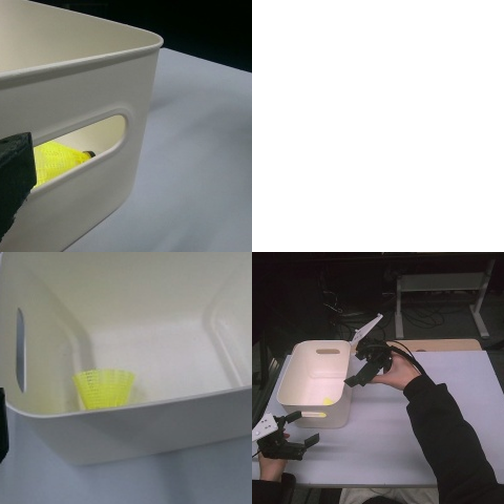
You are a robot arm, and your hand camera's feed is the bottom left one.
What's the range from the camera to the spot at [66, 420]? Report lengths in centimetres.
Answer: 15.5 cm
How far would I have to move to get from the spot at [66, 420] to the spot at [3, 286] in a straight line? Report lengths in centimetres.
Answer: 12.8 cm
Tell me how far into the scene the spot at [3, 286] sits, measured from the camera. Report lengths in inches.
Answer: 8.4 in
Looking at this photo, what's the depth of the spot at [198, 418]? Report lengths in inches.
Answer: 7.7 in
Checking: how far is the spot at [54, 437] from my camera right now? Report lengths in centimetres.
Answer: 18.1 cm
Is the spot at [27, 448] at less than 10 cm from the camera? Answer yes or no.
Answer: no
